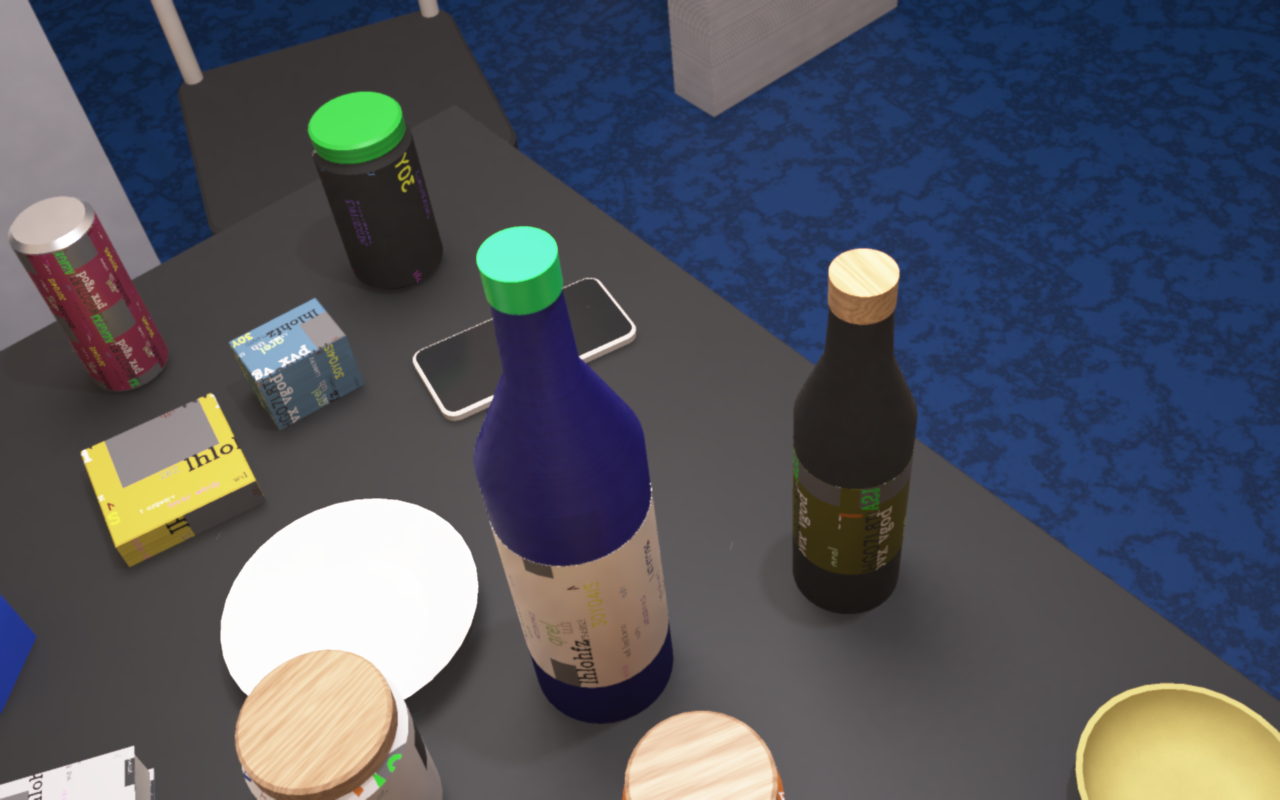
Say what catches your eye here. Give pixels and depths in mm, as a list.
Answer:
- plate [354, 593]: 732 mm
- bottle [569, 498]: 525 mm

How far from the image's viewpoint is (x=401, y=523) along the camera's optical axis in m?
0.75

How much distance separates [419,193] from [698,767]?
48.5 centimetres

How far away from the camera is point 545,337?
1.584ft

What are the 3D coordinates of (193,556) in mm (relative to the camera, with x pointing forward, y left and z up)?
(765, 271, -95)

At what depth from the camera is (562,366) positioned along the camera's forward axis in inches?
19.60

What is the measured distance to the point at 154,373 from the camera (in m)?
0.86

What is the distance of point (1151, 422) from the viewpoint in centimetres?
192.1

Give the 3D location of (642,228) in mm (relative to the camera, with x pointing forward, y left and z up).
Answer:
(2319, -5, 316)

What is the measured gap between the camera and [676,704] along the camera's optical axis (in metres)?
0.67

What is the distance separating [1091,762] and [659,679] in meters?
0.22

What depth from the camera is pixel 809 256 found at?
2230 millimetres

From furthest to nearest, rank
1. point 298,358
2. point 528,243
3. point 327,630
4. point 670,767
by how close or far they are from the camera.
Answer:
point 298,358
point 327,630
point 670,767
point 528,243

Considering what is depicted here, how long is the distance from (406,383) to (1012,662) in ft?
1.39

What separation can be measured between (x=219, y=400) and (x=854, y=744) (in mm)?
477

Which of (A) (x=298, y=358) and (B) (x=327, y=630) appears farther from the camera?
(A) (x=298, y=358)

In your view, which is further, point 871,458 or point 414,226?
point 414,226

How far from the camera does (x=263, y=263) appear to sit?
0.94m
